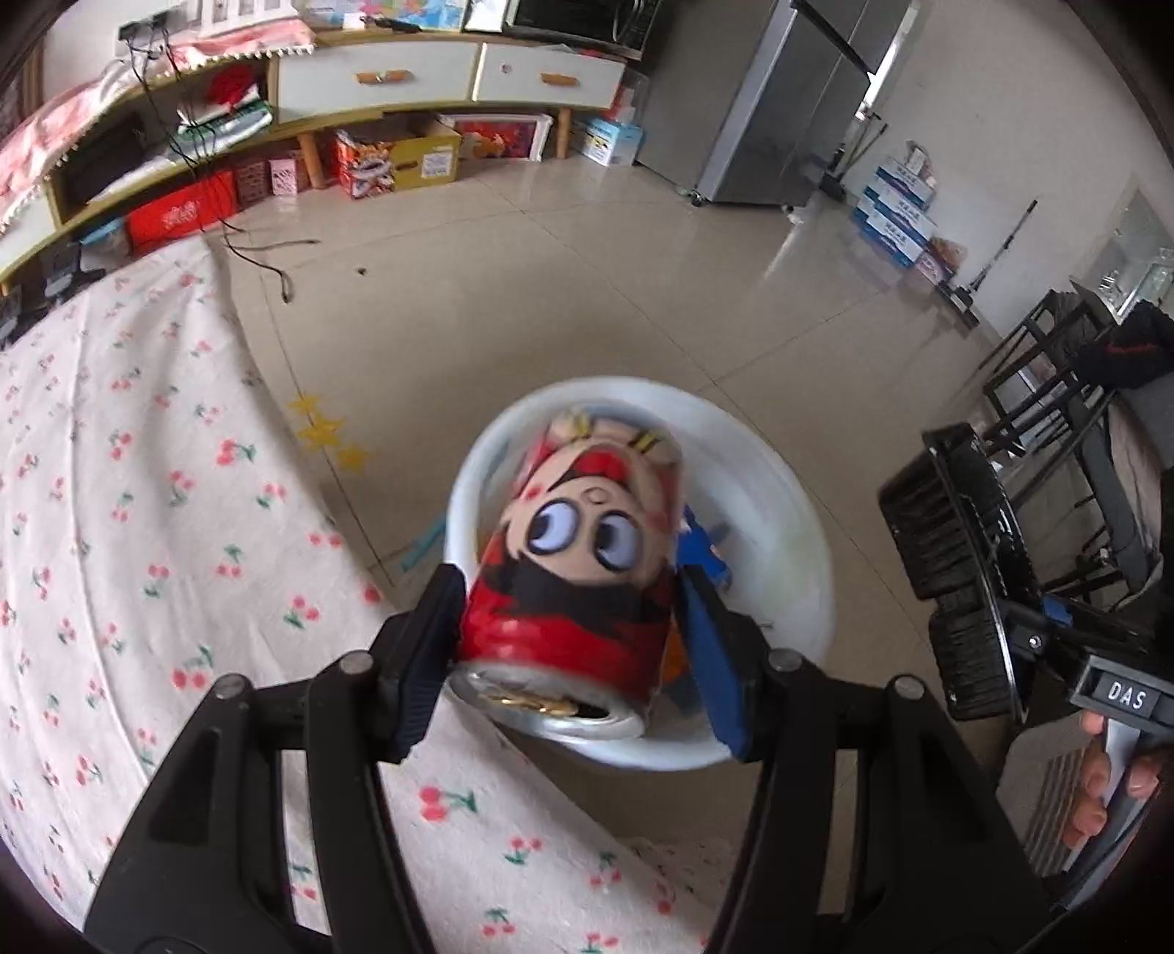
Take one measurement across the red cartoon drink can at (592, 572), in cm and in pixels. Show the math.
Real size ≈ 4.4 cm
Edge pixels: (485, 550), (671, 589)
Size in the image = √((671 - 485)² + (589 - 550)²) = 190 px
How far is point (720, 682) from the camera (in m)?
0.08
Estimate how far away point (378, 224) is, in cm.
79.2
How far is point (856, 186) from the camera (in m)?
2.31
